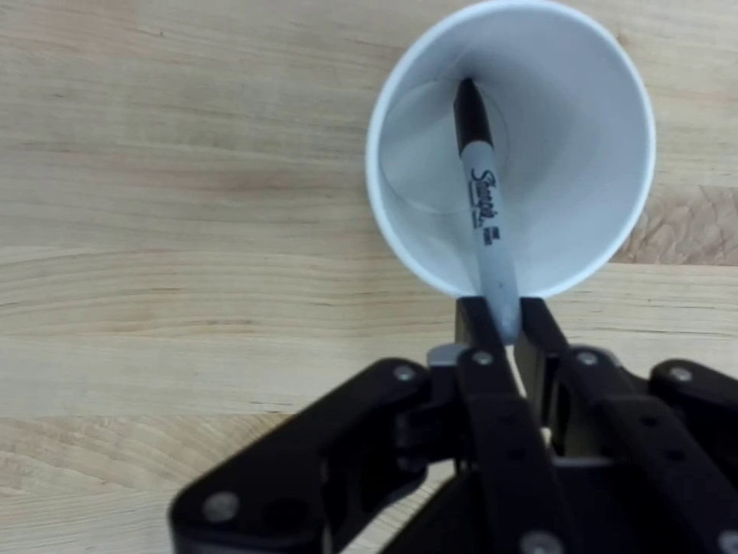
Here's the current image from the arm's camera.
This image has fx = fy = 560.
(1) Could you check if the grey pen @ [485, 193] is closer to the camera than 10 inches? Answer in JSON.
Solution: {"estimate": true}
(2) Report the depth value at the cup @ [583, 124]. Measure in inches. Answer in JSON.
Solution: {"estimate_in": 7.5}
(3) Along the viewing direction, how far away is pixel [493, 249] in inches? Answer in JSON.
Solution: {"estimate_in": 6.7}
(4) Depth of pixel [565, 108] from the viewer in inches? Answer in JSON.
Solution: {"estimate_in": 7.7}
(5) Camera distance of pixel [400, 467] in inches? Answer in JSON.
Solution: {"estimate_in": 4.8}
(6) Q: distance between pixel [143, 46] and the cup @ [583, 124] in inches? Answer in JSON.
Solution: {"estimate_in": 7.2}
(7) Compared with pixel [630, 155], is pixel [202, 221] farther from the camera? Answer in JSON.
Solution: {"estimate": true}
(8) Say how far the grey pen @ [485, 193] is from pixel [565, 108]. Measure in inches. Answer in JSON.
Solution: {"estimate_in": 1.9}
